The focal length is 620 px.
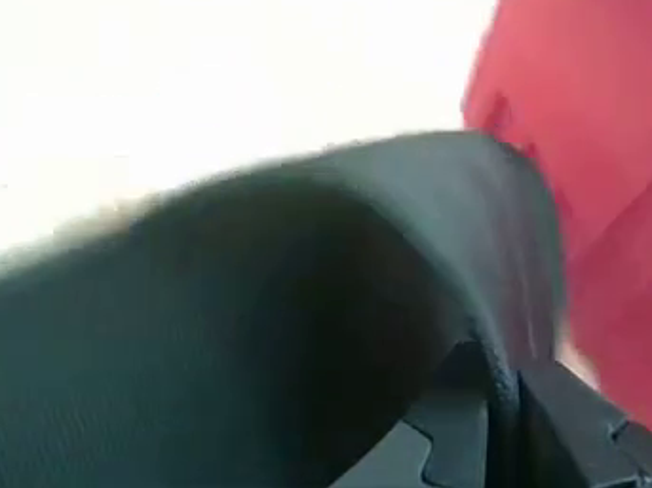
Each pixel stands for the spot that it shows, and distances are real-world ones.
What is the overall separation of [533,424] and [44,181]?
299mm

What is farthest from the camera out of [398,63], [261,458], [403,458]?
[398,63]

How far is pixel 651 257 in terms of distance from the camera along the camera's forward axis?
0.762 feet

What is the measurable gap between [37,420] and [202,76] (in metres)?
0.199

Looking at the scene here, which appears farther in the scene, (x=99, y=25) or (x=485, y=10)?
(x=485, y=10)

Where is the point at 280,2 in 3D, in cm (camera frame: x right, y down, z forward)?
(-2.7, -15.3, 40.4)

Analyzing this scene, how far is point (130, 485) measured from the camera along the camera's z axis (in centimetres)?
25.6

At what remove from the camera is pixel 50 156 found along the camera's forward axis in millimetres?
330

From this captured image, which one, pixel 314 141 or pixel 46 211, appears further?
pixel 314 141

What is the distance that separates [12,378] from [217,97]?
0.176 metres

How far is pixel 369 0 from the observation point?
416 mm

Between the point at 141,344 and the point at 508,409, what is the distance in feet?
0.731

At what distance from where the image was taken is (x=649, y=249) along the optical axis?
0.232 m

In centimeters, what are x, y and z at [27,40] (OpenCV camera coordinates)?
(-15.7, -10.9, 36.3)

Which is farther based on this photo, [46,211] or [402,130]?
[402,130]

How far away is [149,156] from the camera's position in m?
0.337

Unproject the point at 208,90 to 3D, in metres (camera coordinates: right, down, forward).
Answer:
(-0.064, -0.086, 0.363)

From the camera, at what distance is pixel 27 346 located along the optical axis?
27.8 cm

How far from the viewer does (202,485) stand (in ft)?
0.842

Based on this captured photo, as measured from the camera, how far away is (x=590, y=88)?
9.46 inches

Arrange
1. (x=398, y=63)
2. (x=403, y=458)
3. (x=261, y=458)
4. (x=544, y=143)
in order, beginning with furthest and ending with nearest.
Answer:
1. (x=398, y=63)
2. (x=544, y=143)
3. (x=261, y=458)
4. (x=403, y=458)

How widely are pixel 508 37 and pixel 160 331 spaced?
21.2cm

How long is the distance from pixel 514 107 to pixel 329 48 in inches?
5.37
